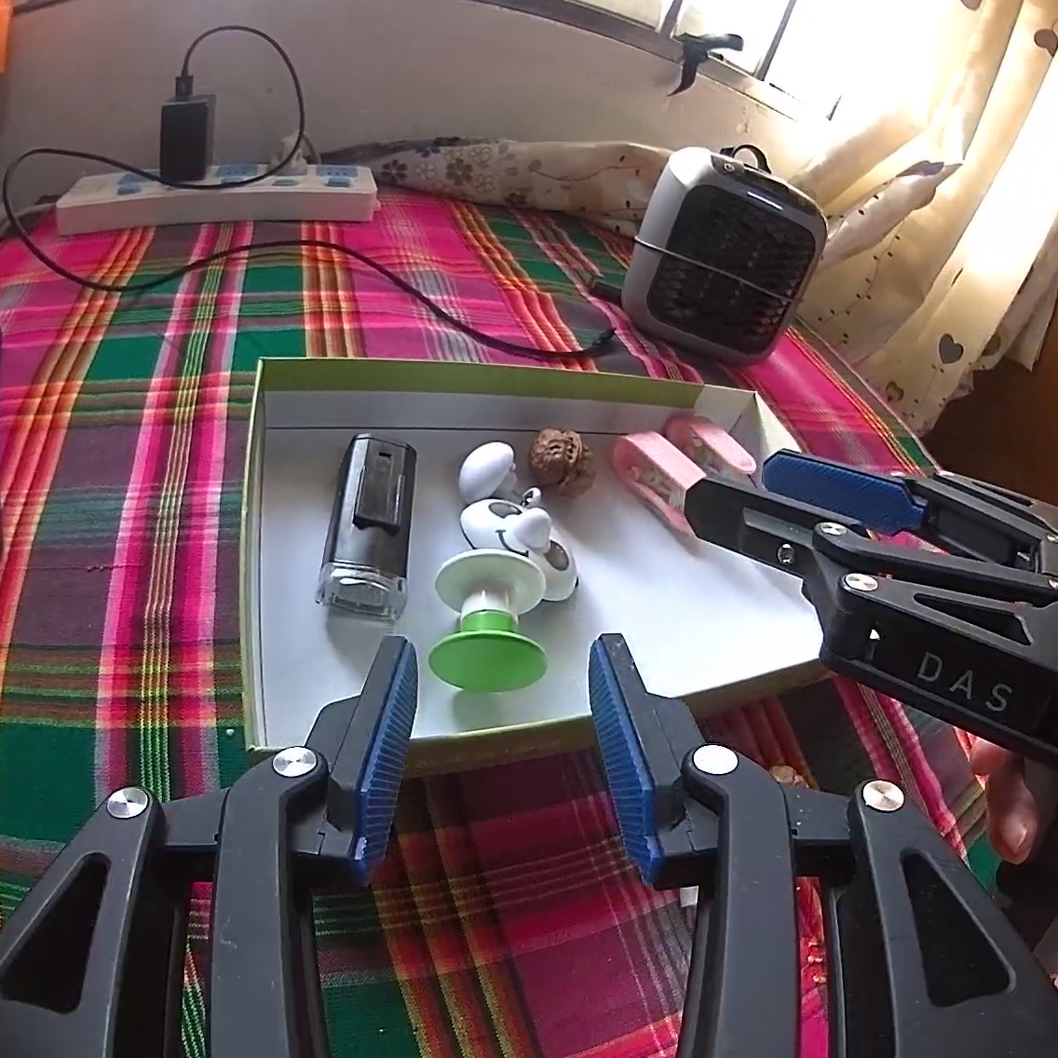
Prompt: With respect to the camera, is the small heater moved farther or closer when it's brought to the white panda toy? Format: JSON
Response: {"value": "closer"}

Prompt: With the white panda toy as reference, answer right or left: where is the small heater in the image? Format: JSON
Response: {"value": "right"}

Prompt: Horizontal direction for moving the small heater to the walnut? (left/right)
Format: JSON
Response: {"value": "left"}

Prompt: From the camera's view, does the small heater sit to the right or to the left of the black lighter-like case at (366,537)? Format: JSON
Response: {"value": "right"}

